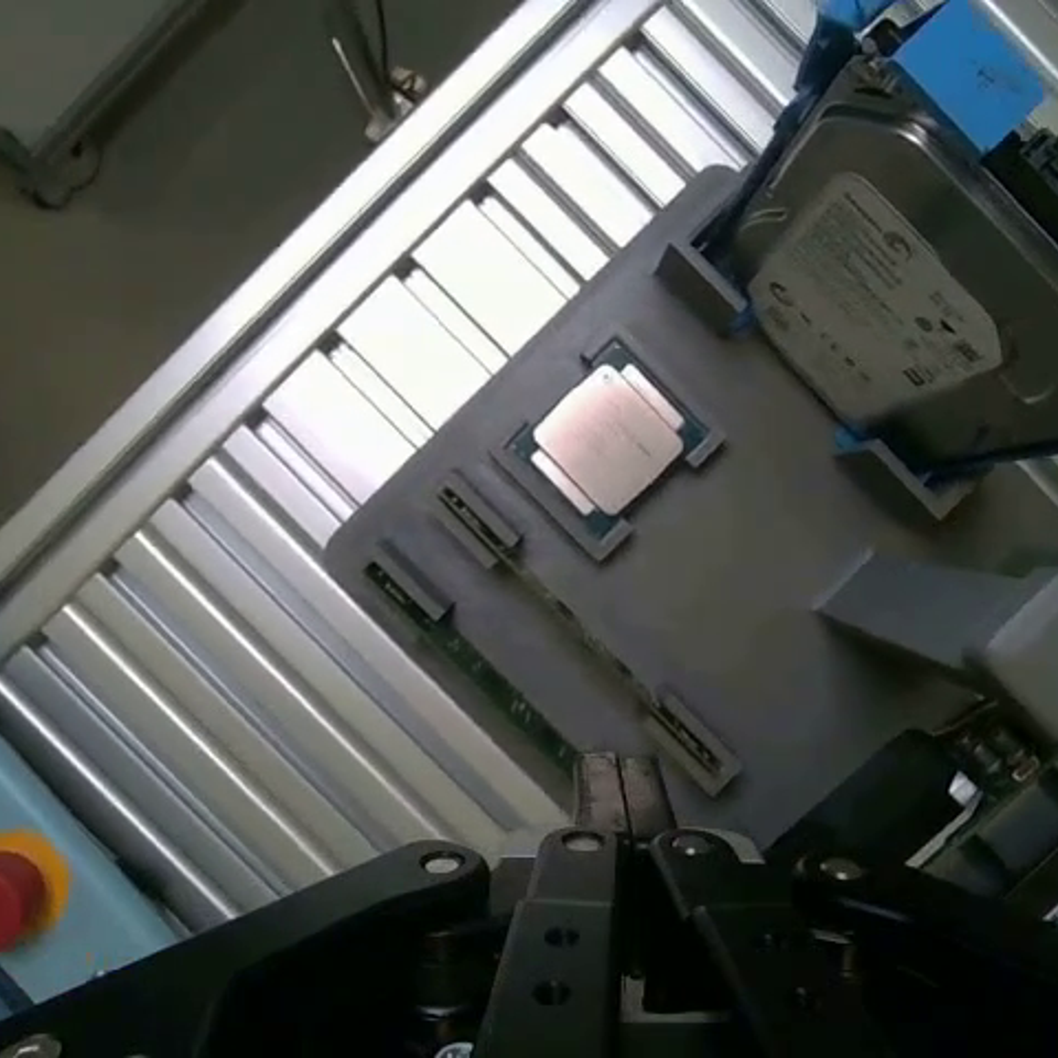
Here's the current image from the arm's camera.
[INFO] gripper opening for the silver processor chip at (611, 439) (millimeters): 49
